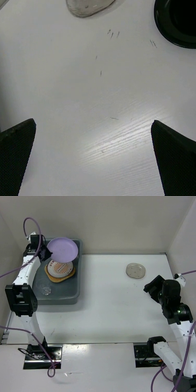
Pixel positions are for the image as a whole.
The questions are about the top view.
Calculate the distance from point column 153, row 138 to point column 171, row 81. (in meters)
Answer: approx. 0.235 meters
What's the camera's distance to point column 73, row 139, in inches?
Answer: approx. 17.6 inches
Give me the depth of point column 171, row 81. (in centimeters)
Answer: approx. 35.2 centimeters
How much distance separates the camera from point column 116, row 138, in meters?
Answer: approx. 0.396 meters
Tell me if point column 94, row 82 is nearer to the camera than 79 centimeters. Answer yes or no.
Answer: yes
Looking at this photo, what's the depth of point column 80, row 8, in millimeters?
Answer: approx. 460 millimeters
